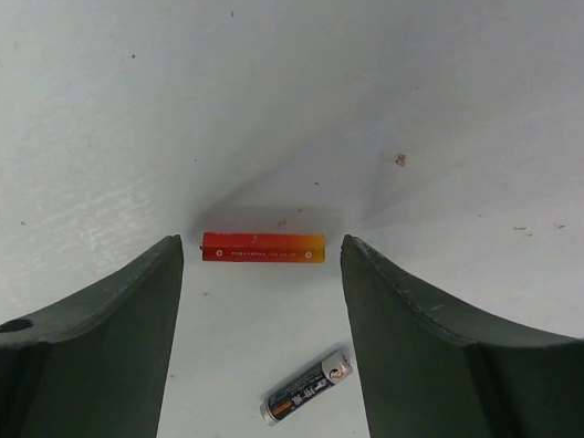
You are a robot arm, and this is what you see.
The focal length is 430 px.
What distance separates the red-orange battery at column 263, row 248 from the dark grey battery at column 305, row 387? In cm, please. ~6.4 cm
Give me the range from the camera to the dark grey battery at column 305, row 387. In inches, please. ~6.8 in
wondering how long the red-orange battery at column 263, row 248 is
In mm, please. ~44 mm
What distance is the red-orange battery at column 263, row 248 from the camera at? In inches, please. ~6.0 in
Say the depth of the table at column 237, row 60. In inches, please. ~5.4 in
